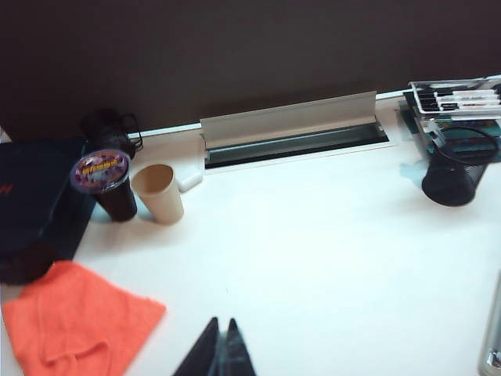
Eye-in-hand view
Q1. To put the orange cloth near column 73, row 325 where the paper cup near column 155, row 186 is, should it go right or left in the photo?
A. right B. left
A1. A. right

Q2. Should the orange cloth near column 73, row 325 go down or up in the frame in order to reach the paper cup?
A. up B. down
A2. A. up

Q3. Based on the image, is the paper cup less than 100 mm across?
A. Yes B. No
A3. A. Yes

